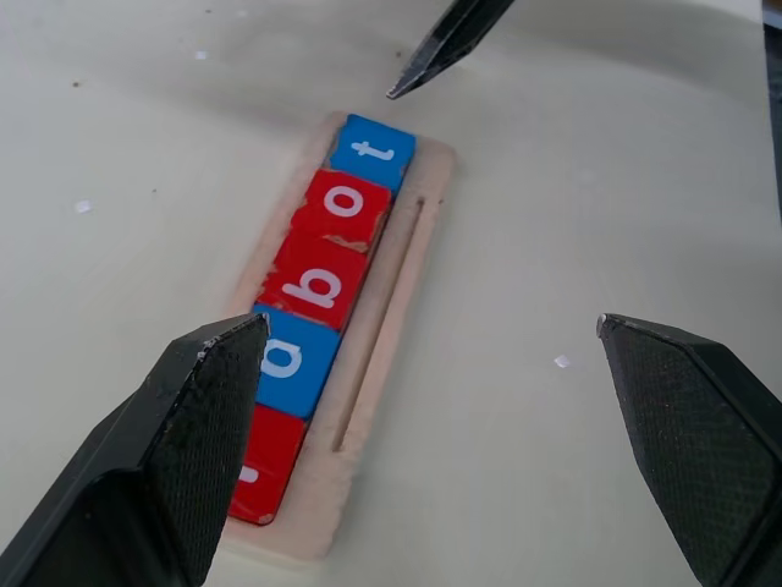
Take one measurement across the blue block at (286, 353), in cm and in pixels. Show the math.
Physical size ≈ 3.0 cm
Edge pixels: (267, 407), (299, 318)
Size in the image = √((299 − 267)² + (407 − 318)²) = 95 px
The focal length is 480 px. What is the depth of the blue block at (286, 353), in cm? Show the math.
Depth = focal length × physical size / size in the image = 480 × 3.0 / 95 = 15.2 cm
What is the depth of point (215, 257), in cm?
17.0
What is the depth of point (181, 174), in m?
0.183
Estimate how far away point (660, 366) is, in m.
0.078
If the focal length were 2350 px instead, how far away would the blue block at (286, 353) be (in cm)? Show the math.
Depth = focal length × physical size / size in the image = 2350 × 3.0 / 95 = 74.2 cm
